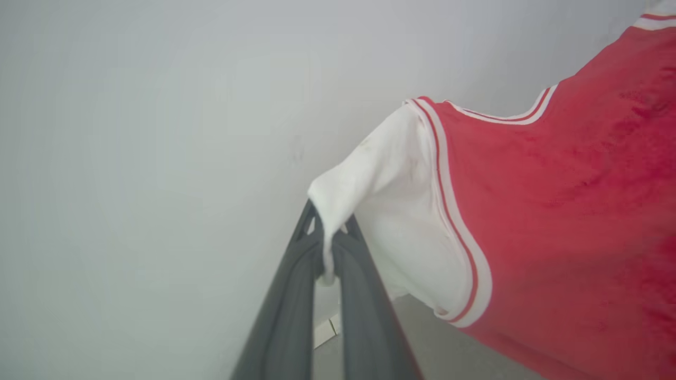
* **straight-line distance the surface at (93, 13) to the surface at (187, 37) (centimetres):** 9.5
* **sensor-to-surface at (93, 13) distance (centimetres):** 25.6
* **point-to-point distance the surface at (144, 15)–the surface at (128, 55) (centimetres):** 4.7
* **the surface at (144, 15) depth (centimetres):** 26.8
